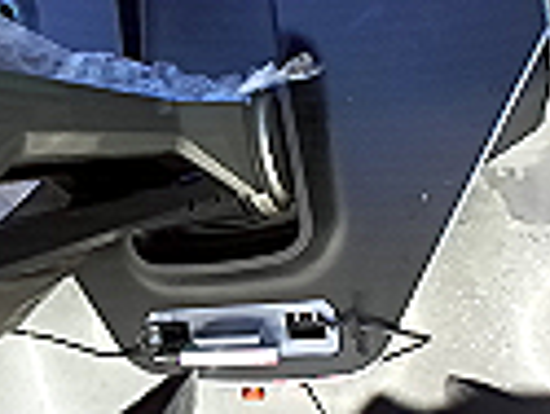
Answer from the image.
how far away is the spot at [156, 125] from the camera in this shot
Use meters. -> 0.236 m.
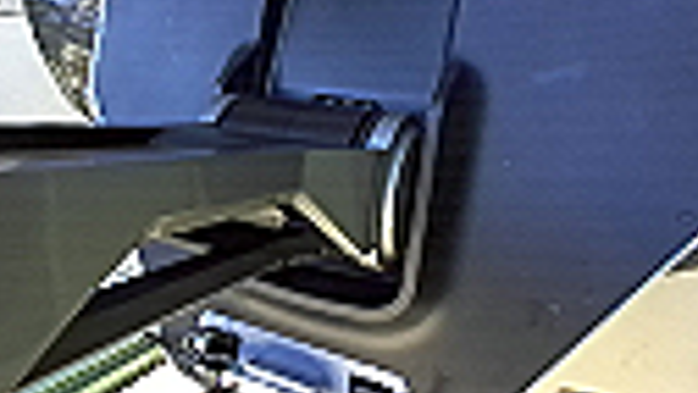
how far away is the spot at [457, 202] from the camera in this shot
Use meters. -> 0.398 m.
